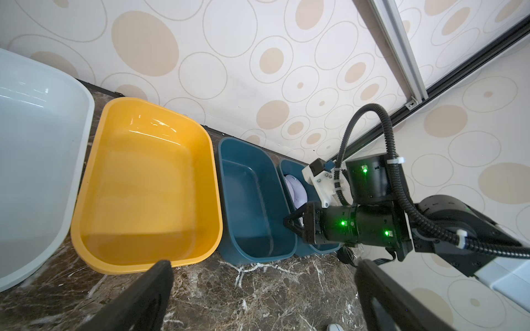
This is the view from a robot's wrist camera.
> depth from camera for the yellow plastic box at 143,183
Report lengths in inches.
11.7 inches
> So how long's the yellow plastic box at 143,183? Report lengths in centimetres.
24.9 centimetres
